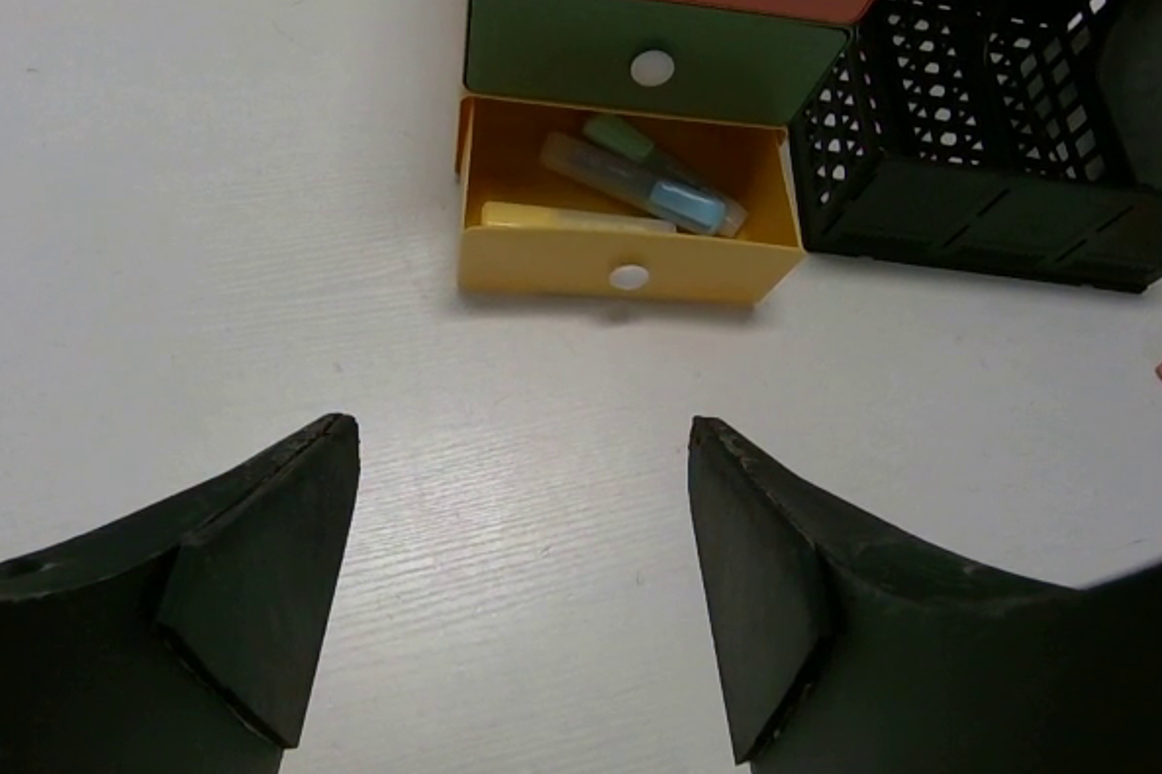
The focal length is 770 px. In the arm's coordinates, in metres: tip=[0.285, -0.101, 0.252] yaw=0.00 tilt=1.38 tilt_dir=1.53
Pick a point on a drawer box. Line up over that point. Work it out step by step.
Drawer box: at (543, 44)
Where the gripper would land: (441, 621)
Gap right in the picture ~ 0.024 m
Gap up in the picture ~ 0.252 m
Picture right, in the arm's axes = (cos(yaw), sin(yaw)) = (cos(0.00), sin(0.00)) = (1.000, 0.000)
Picture up, in the arm's axes = (-sin(yaw), cos(yaw)) = (0.000, 1.000)
Move = gap right * picture right + gap up * picture up = 0.024 * (1.000, 0.000) + 0.252 * (0.000, 1.000) = (0.024, 0.252) m
Target = tip + move = (0.285, -0.101) + (0.024, 0.252) = (0.309, 0.151) m
Distance to move = sqrt(0.024**2 + 0.252**2) = 0.253 m
Lined up before moving (within 0.02 m)? 0.253 >= 0.02, so no
